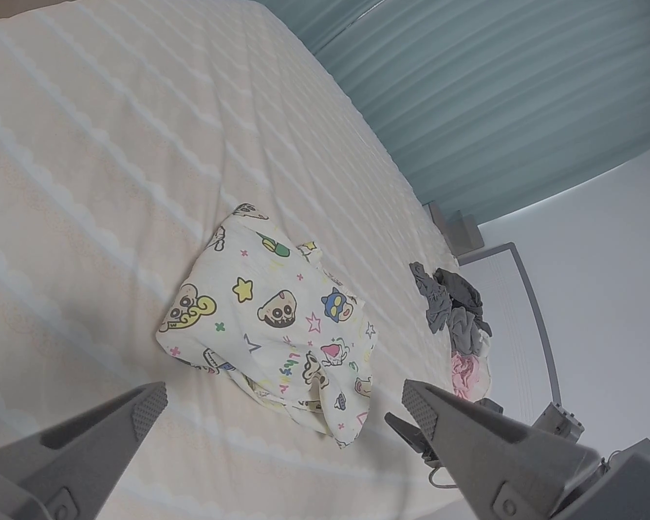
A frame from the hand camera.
Q1. How far is the spot at pixel (85, 229) from where the picture was taken? Roughly is fine.
A1. The spot at pixel (85, 229) has a depth from the camera of 152 millimetres.

Q2. For this image, is the spot at pixel (275, 488) less than 480 millimetres away from the camera? Reply YES or NO.
A2. YES

Q3. Answer this for the image: the spot at pixel (354, 95) closer to the camera than the spot at pixel (213, 95)? Reply YES or NO.
A3. NO

